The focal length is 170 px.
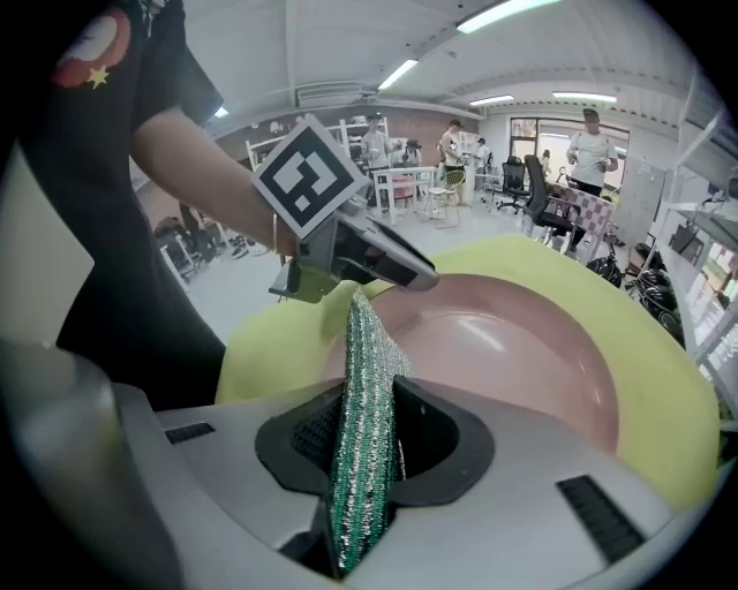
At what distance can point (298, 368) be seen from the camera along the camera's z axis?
17.4 centimetres

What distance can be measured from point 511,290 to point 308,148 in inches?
9.79

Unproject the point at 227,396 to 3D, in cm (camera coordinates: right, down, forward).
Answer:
(-17.9, 12.3, 15.0)

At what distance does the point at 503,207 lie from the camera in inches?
123.73

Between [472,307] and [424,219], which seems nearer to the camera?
[472,307]

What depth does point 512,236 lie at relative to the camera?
13.95 inches

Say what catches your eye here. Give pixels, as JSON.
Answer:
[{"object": "green sparkly scrubber", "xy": [362, 426]}]

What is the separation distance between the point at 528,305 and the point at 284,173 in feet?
0.92

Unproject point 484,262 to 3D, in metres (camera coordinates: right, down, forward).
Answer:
(0.198, -0.058, 0.290)

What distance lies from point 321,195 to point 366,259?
2.66 inches

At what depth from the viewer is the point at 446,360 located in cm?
17.0

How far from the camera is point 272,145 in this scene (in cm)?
264.5

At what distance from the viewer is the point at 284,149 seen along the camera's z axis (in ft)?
0.31

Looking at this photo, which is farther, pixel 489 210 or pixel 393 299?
pixel 489 210

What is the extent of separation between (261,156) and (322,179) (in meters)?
4.48

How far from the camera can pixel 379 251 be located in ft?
0.51

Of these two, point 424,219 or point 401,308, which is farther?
point 424,219

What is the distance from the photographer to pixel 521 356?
6.04 inches
